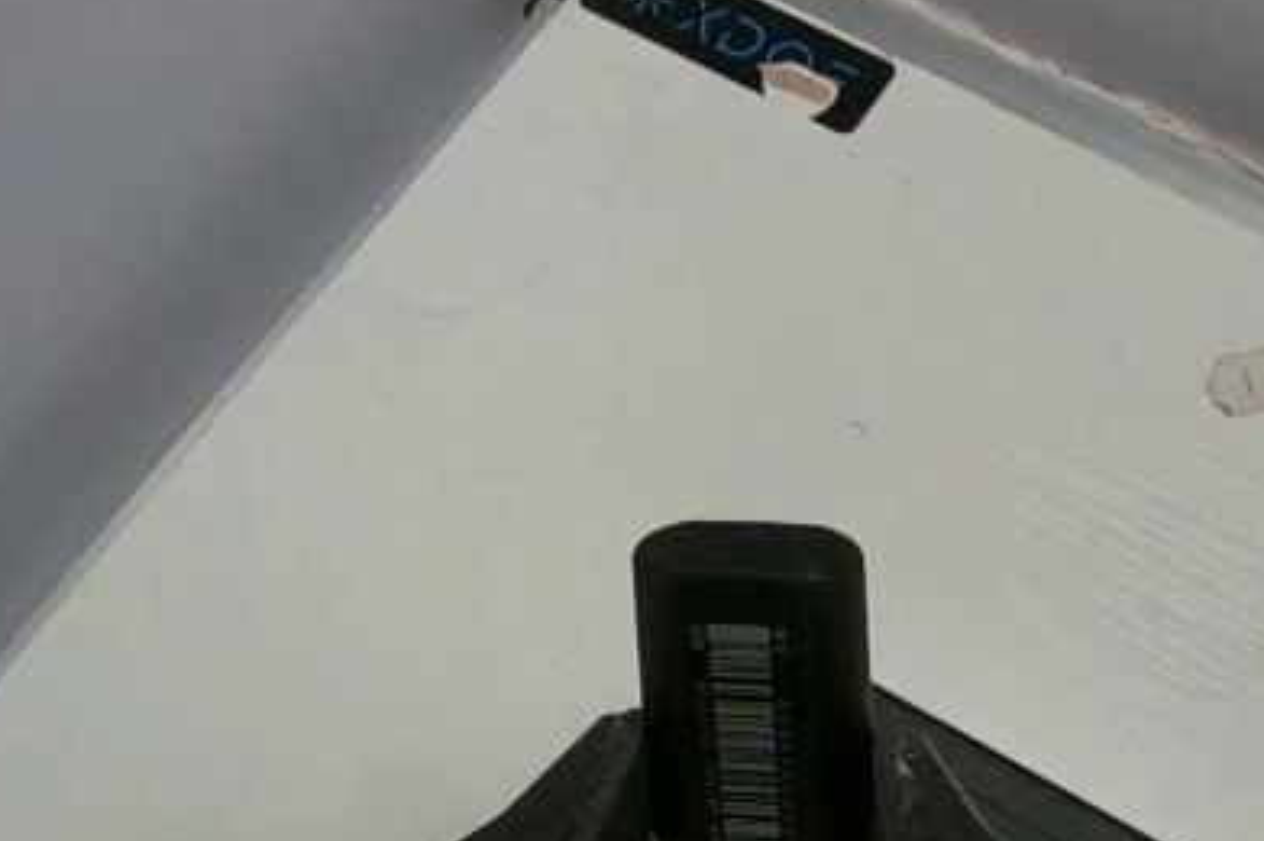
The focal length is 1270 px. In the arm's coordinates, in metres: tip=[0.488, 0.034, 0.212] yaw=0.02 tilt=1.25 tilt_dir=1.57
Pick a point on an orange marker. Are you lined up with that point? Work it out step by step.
Orange marker: at (751, 606)
Going straight down, the gripper lands at: (763, 753)
Gap right in the picture ≈ -0.002 m
Gap up in the picture ≈ 0.010 m
Picture right, in the arm's axes = (cos(yaw), sin(yaw)) = (cos(0.02), sin(0.02)) = (1.000, 0.020)
Picture up, in the arm's axes = (-sin(yaw), cos(yaw)) = (-0.020, 1.000)
Move = gap right × picture right + gap up × picture up = -0.002 × (1.000, 0.020) + 0.010 × (-0.020, 1.000) = (-0.002, 0.010) m
Goal = tip + move = (0.488, 0.034) + (-0.002, 0.010) = (0.486, 0.044) m
Distance to move = √((-0.002)² + 0.010²) = 0.010 m
Lined up (within 0.02 m)? 0.010 < 0.02, so yes
